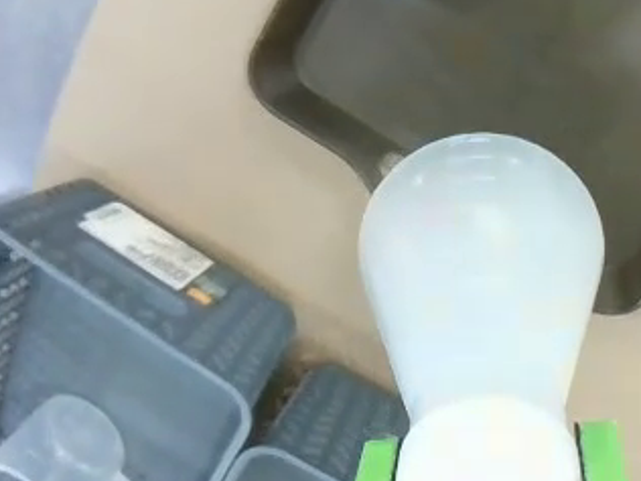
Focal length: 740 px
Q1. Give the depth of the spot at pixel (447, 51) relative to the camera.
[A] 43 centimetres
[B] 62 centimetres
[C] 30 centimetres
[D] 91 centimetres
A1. [A]

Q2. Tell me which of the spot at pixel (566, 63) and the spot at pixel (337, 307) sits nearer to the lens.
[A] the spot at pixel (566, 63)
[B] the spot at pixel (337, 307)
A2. [A]

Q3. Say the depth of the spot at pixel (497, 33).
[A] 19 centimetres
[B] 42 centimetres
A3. [B]

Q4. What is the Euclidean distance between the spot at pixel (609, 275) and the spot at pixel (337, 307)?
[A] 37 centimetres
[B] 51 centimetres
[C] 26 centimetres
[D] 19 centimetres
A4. [D]

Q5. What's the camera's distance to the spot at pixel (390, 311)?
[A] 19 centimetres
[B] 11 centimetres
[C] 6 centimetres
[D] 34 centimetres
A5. [A]

